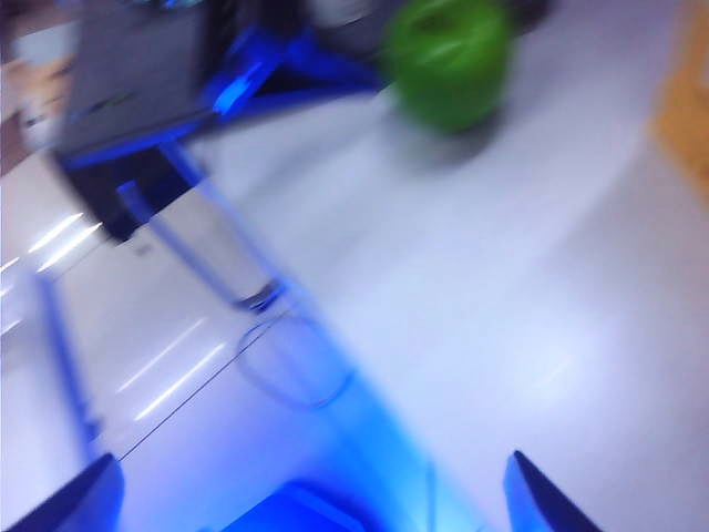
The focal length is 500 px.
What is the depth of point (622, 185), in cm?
29.3
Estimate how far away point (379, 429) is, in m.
1.018
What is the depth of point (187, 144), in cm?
40.9
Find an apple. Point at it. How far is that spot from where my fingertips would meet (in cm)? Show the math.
Where the fingertips would meet: pixel (313, 460), depth: about 9.6 cm
Apple: pixel (450, 62), depth: about 28.7 cm
Ahead = object depth - fingertip depth = 28.7 - 9.6 = 19.1 cm
Right of the fingertips: about 6.0 cm
Down from the fingertips: about -15.1 cm
Total distance = sqrt(ahead^2 + right^2 + down^2) = sqrt(19.1^2 + 6.0^2 + (-15.1)^2) = 25.1 cm
